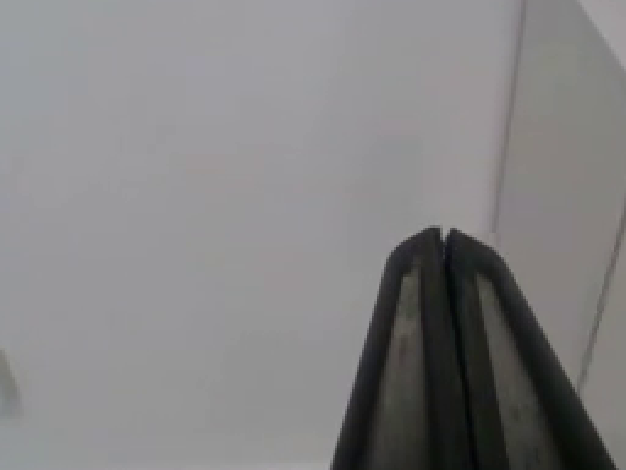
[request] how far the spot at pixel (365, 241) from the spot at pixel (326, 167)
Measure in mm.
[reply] ~86 mm.
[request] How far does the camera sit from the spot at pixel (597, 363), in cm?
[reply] ~45.5 cm.
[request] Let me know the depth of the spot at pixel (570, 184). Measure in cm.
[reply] ~47.6 cm.
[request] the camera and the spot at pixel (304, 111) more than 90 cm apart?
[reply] No.
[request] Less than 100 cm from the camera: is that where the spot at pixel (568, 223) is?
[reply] Yes.
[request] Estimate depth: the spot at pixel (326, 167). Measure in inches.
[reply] ~27.0 in.
